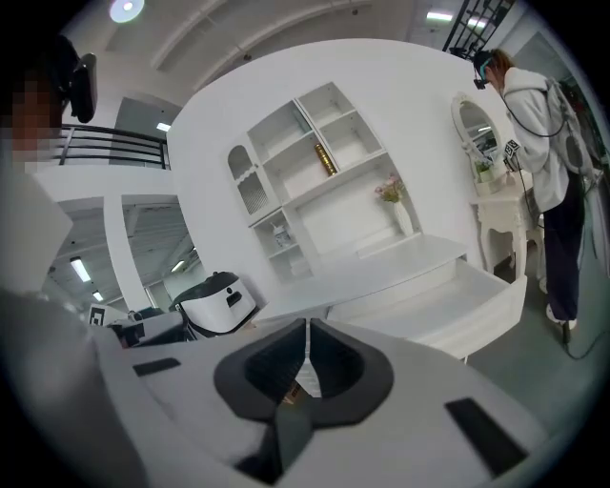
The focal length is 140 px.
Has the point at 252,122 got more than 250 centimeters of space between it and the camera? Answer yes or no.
no
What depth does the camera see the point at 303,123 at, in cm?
77.1
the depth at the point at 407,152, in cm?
80.6
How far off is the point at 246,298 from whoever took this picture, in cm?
115.7
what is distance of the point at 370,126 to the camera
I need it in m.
0.652
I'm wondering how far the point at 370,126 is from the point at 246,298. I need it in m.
1.547
